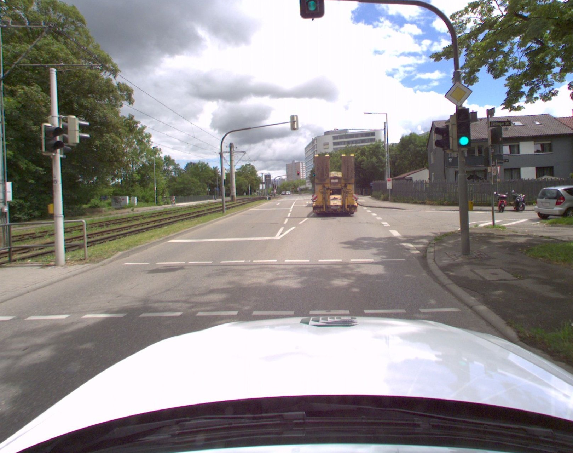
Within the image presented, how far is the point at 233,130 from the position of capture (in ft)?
74.7

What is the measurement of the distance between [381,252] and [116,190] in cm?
4939

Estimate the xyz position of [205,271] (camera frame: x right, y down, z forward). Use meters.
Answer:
(-1.51, 0.82, 6.91)

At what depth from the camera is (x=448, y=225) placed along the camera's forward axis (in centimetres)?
1357

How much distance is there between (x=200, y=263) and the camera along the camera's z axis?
7.59 meters

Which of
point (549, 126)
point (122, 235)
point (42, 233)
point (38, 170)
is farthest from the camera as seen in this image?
point (549, 126)

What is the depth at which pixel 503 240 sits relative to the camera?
827 cm

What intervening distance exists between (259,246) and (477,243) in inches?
220

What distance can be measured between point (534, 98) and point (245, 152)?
42632 mm

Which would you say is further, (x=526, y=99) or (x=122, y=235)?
(x=122, y=235)

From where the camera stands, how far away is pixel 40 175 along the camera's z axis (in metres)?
27.3

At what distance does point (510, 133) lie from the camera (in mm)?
32604

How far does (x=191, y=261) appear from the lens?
25.9 feet

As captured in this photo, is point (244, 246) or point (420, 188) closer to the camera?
point (244, 246)

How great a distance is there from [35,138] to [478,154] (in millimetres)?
38278

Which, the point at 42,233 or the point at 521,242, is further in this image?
the point at 42,233

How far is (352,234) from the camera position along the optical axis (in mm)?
11386

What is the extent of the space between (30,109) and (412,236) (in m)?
26.2

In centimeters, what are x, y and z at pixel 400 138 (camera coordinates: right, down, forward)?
(1822, -1363, 5155)

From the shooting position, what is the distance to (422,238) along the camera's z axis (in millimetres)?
10171

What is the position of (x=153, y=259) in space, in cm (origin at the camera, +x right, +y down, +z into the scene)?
(-299, 71, 837)

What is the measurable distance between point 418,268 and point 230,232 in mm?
7913

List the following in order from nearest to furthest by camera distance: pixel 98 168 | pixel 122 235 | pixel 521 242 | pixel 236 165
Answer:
pixel 521 242
pixel 122 235
pixel 98 168
pixel 236 165
